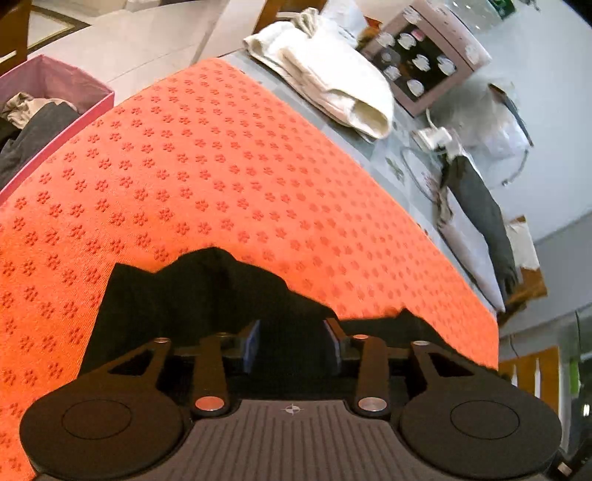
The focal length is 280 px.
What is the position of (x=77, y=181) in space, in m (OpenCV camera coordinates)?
(-0.172, -0.059, 0.167)

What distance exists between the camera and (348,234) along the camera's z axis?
1.042ft

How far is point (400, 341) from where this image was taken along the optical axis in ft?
0.88

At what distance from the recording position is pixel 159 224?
19.9 cm

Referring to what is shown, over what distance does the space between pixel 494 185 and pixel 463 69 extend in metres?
0.39

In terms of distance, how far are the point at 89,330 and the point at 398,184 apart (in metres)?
0.48

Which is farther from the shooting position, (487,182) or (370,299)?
(487,182)

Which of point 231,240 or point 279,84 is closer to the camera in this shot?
point 231,240

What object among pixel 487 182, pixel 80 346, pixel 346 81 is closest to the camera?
pixel 80 346

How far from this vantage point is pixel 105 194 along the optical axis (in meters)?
0.18

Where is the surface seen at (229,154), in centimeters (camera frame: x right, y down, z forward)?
(-6.3, -10.3, 26.5)

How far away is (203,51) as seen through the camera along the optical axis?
97.5cm

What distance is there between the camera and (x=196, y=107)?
0.869ft

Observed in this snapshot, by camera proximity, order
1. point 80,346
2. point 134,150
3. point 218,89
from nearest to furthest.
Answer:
point 80,346
point 134,150
point 218,89

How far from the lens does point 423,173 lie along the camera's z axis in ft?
1.84

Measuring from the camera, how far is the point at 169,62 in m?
1.31

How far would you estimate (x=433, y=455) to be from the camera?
0.129 feet

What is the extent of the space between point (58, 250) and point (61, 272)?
1.7cm

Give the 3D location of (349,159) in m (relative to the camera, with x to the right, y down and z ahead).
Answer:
(0.086, -0.144, 0.389)

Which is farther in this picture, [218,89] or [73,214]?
[218,89]

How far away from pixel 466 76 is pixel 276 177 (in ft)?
2.45

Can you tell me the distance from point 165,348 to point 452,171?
2.171 feet

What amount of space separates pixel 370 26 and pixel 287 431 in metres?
0.97
